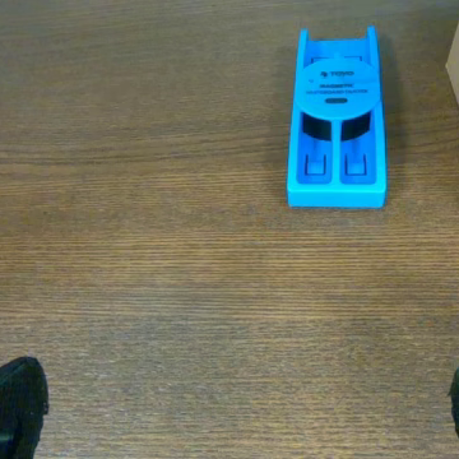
You point straight at the smooth blue plastic case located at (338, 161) after moving 1.8 inches to the right and 0.3 inches up.
Along the gripper's pointing direction, the smooth blue plastic case lies ahead of the fingertips by 5.8 inches.
